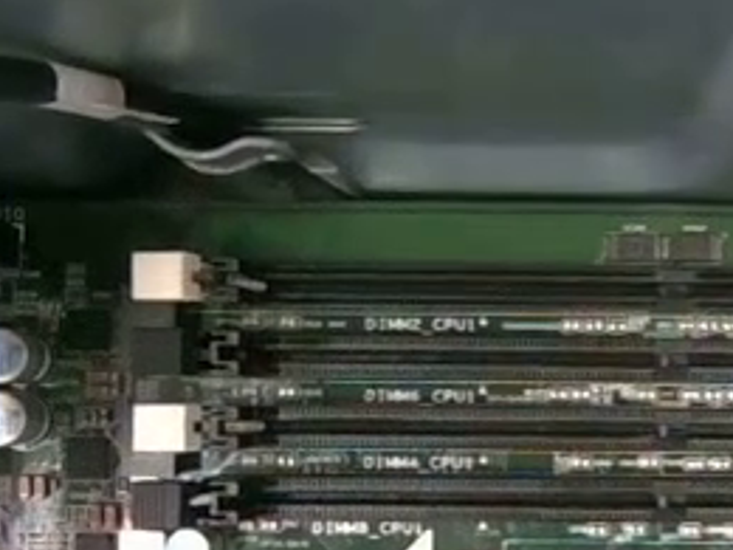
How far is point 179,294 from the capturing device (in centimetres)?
15.4

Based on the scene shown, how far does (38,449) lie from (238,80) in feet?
0.239

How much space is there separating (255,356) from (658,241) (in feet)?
0.200

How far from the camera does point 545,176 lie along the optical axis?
0.159 m

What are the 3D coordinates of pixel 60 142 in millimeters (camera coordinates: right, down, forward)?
(-37, -16, 149)

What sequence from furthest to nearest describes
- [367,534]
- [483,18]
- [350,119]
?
[367,534], [350,119], [483,18]

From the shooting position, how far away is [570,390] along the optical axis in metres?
0.162

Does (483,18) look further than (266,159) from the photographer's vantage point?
No

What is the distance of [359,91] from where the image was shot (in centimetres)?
13.0

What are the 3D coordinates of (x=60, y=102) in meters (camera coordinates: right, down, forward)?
(-0.032, -0.018, 0.127)

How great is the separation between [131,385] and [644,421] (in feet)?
0.236

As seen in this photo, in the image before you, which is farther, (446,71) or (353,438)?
(353,438)

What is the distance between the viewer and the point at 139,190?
171 millimetres

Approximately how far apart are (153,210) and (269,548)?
0.053 meters

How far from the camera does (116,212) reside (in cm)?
17.5

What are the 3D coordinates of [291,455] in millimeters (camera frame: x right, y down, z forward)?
(-11, 26, 165)

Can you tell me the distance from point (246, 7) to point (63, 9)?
17 millimetres

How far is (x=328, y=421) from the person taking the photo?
165 millimetres

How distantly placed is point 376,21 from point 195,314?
0.064 metres

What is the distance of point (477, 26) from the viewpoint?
0.107m

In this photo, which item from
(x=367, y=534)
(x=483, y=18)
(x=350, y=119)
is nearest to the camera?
(x=483, y=18)

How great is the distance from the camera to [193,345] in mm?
157

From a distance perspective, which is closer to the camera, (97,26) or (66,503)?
(97,26)
